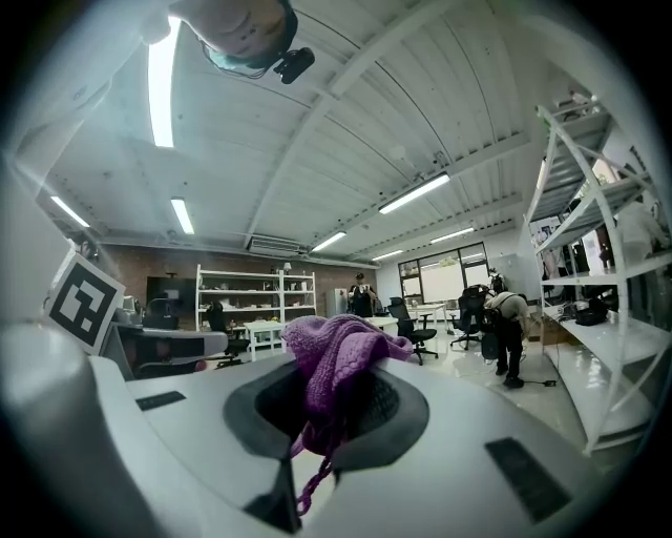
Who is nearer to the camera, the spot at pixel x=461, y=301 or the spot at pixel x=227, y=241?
spot at pixel x=461, y=301
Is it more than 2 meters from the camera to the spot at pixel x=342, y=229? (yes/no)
Yes
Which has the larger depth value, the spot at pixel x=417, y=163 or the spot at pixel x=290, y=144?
spot at pixel x=417, y=163
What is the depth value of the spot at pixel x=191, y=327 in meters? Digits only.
2.79
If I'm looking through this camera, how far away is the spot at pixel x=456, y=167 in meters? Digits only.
1.71
